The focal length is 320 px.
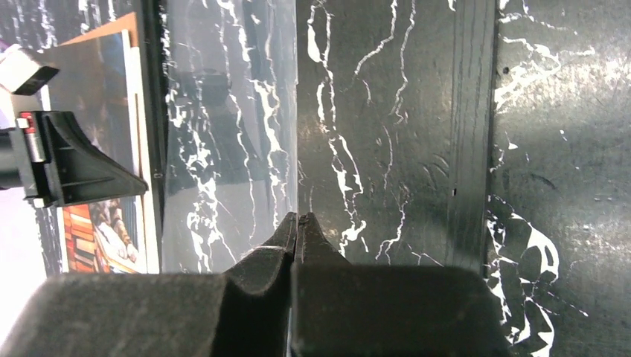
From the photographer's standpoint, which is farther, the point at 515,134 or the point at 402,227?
the point at 402,227

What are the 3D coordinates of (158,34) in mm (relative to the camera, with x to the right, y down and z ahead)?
(-167, -156, 339)

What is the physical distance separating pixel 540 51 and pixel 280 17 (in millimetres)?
176

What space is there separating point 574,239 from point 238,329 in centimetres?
18.6

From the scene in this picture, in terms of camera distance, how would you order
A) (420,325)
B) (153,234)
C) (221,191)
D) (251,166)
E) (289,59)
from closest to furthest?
(420,325), (289,59), (251,166), (221,191), (153,234)

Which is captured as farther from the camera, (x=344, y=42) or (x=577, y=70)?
(x=344, y=42)

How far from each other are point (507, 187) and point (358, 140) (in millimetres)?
95

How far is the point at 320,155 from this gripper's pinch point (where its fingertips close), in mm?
103

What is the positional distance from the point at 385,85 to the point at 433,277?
192 millimetres

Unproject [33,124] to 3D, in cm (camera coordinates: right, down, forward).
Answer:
(-27.5, -5.6, 31.1)

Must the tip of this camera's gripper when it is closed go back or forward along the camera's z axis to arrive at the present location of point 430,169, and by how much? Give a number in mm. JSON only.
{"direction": "forward", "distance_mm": 50}

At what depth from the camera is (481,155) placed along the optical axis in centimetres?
18.1

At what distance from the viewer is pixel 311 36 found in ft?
0.770

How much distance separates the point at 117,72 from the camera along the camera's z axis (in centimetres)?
39.3

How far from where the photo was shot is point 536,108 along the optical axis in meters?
0.164

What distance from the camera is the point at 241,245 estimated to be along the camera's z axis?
1.013ft

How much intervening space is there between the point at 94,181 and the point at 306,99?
0.871ft

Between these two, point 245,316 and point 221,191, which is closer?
point 245,316

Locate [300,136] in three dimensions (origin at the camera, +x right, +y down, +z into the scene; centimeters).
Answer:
(-1.2, -3.5, 25.2)

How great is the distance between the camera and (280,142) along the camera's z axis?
0.265 meters

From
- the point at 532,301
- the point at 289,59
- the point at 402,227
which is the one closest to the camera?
the point at 532,301

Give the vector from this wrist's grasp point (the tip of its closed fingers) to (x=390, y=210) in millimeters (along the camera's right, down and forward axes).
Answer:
(58, 1, 68)

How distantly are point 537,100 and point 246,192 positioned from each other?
0.226m

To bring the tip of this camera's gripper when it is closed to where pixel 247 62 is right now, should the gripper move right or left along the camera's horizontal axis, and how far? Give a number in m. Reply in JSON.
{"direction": "left", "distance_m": 0.051}

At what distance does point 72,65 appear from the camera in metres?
0.464

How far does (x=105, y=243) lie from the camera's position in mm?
484

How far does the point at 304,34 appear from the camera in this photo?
0.237 m
